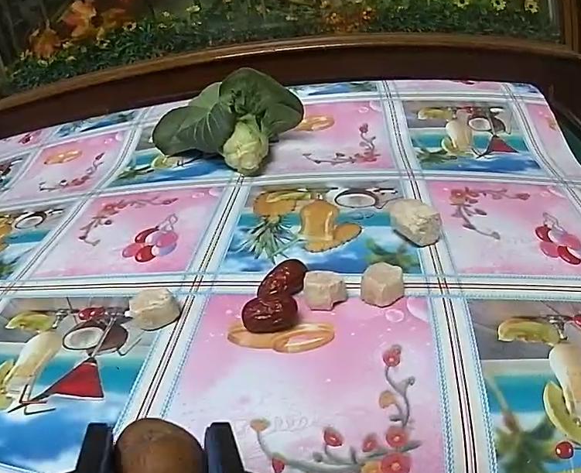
larger camera distance the point at (407, 347) or the point at (415, 153): the point at (415, 153)
more remote of the point at (502, 379) and the point at (257, 334): the point at (257, 334)
the point at (449, 312) distance from lens: 24 cm
the point at (485, 204) camera distance: 34 cm
the point at (544, 268) observed depth: 27 cm
